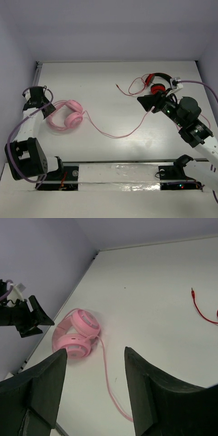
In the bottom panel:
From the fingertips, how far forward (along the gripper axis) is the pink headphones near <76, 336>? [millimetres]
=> 234 mm
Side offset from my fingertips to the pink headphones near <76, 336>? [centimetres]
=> left: 6.7 cm
